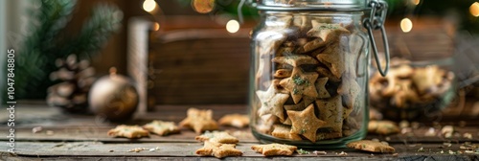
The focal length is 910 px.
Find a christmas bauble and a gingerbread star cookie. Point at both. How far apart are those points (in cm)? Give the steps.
Christmas bauble: at (113, 97), depth ≈ 103.1 cm
Gingerbread star cookie: at (218, 149), depth ≈ 84.4 cm
Offset in the image plane ≈ 13.2 cm
Depth offset = 103.1 - 84.4 = 18.7 cm
Straight-line distance = sqrt(offset in the image plane^2 + depth offset^2) = sqrt(13.2^2 + 18.7^2) = 22.9 cm
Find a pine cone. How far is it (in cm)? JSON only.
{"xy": [71, 84], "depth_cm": 111.3}
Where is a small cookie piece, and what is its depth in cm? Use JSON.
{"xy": [371, 146], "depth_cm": 86.0}
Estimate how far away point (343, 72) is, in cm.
86.7
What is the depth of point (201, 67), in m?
1.142
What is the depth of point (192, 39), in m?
1.129
